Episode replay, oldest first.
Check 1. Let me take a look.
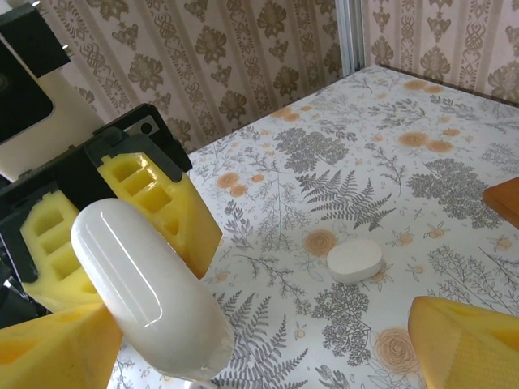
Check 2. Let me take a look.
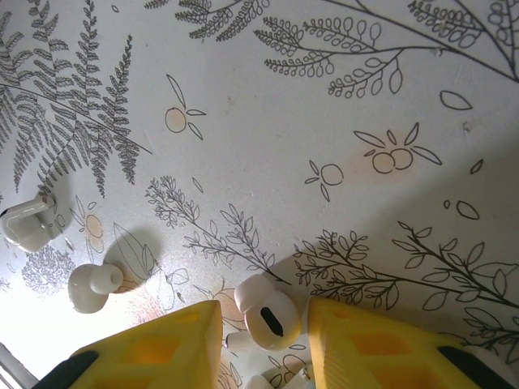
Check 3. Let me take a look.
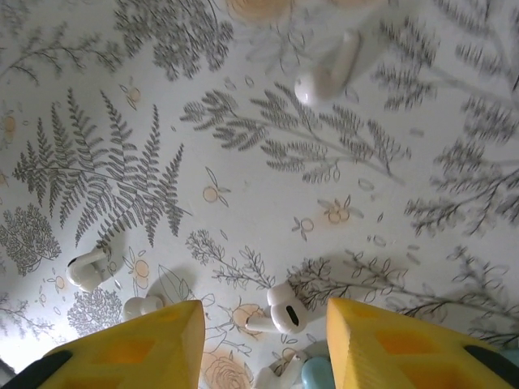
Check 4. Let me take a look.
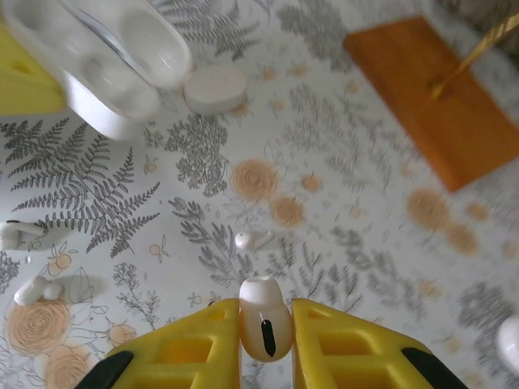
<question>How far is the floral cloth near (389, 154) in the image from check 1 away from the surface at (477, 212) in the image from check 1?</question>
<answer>Looks like 0.153 m.</answer>
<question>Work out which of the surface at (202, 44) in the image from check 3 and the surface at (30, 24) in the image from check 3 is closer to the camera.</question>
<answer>I'd say the surface at (202, 44) in the image from check 3.</answer>
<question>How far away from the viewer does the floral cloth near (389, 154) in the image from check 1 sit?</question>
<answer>Roughly 0.482 m from the viewpoint.</answer>
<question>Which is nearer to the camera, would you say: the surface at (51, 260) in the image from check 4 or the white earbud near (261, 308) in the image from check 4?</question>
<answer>The nearer one is the white earbud near (261, 308) in the image from check 4.</answer>
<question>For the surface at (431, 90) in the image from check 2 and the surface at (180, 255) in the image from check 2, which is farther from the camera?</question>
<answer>The surface at (180, 255) in the image from check 2, it's more distant.</answer>
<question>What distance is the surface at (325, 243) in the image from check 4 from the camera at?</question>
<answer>Maybe 0.278 m.</answer>
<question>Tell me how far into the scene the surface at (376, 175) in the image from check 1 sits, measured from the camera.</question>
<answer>I'd say 0.455 m.</answer>
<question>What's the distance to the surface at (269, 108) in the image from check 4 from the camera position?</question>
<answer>That's 0.324 m.</answer>
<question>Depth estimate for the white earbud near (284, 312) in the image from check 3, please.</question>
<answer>I'd say 0.136 m.</answer>
